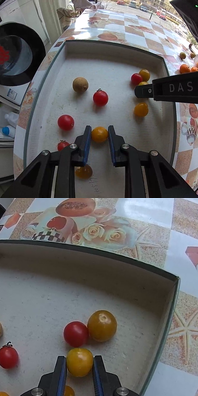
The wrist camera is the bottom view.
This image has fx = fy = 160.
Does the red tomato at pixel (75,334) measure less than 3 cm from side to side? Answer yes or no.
yes
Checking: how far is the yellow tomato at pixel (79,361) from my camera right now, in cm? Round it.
Estimated at 11 cm.
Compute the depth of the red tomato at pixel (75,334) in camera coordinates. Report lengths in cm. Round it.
It's roughly 12 cm from the lens.
